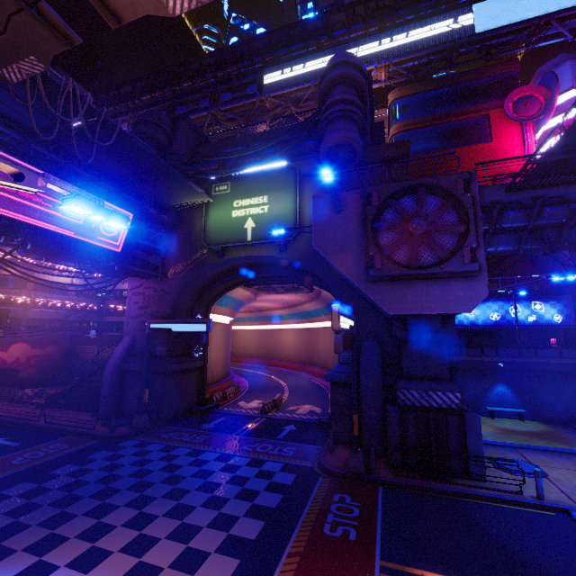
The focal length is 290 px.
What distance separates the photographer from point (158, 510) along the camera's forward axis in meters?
10.6

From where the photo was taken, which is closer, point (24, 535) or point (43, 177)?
point (43, 177)

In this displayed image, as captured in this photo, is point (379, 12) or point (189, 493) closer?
point (189, 493)

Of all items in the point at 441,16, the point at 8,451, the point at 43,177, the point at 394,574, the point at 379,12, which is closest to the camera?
the point at 43,177

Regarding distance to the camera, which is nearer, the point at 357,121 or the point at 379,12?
the point at 357,121

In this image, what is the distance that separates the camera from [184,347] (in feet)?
79.2

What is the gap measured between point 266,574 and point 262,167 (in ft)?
68.7

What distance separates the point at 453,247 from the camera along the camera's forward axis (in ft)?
39.2

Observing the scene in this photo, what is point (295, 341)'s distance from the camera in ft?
177

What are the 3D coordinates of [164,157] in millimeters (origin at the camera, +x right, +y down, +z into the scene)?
(-10776, -11324, 25078)

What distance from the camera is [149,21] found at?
61719 mm

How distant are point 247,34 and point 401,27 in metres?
58.5

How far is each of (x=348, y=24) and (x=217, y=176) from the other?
3238 cm

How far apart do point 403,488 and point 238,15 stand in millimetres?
107549

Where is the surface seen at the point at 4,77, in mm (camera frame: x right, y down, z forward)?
(-7202, -5330, 7305)

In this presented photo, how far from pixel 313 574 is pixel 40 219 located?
18.6m

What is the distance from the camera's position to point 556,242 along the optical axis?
44.4ft

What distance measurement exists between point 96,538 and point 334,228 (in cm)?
1464

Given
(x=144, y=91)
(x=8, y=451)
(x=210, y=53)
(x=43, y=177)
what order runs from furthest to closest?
1. (x=144, y=91)
2. (x=210, y=53)
3. (x=8, y=451)
4. (x=43, y=177)

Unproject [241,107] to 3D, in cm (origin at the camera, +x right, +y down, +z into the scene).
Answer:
(-694, -2702, 4312)

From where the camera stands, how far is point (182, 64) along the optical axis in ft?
144

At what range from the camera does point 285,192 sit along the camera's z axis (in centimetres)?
2041

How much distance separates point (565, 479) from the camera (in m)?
12.8
